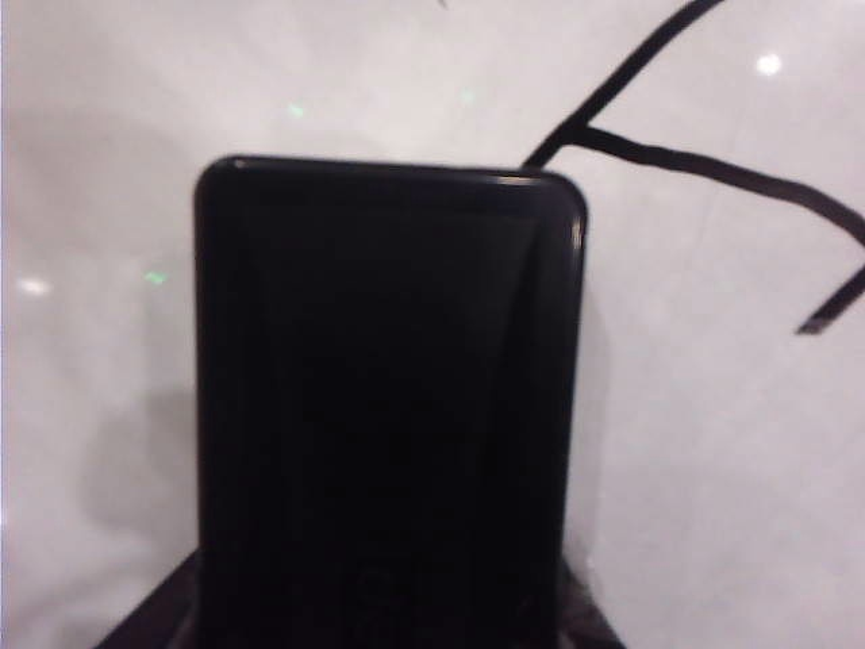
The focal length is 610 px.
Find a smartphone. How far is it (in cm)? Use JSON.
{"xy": [388, 310], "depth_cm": 8.1}
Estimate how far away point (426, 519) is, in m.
0.085
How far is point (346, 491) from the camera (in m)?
0.084
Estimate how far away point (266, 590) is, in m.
0.086
